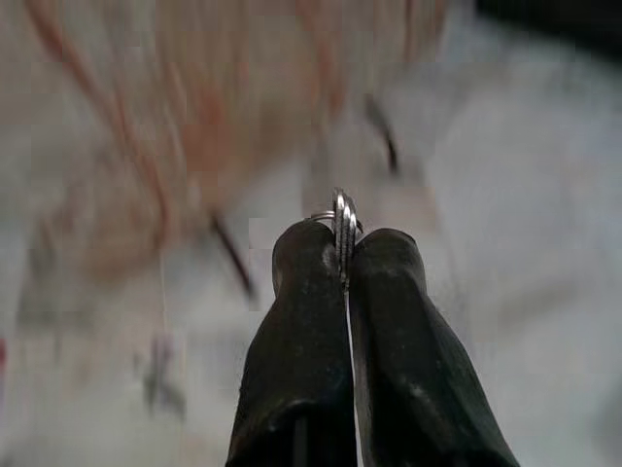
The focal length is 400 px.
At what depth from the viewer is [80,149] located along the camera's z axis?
17.57 inches

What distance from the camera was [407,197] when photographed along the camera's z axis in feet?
3.06

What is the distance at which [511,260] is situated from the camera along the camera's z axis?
82.7cm

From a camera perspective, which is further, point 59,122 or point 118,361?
point 118,361

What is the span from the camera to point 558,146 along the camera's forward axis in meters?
0.97

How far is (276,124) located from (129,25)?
0.26 m

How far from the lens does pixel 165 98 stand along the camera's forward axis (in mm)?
482

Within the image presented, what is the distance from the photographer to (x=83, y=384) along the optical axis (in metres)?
0.79

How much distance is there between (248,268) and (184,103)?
0.44 metres

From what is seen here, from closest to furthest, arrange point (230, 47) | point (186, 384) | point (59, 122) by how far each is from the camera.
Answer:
point (59, 122), point (230, 47), point (186, 384)

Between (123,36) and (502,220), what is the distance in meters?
0.79

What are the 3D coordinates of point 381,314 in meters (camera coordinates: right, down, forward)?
(0.011, 0.013, 0.065)

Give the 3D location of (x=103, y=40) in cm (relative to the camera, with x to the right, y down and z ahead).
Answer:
(-21.1, -19.6, 40.4)

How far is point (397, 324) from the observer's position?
0.204 ft

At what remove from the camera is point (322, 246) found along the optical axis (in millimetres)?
86

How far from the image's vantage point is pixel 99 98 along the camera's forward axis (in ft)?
1.42

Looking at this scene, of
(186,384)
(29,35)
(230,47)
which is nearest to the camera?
(29,35)

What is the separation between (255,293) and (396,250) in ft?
2.52

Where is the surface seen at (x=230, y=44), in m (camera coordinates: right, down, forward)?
(-0.101, -0.239, 0.504)

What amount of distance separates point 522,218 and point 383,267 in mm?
917

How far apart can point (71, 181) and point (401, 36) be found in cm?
61.3

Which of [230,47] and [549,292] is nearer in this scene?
[230,47]

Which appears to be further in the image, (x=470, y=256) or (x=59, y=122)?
(x=470, y=256)
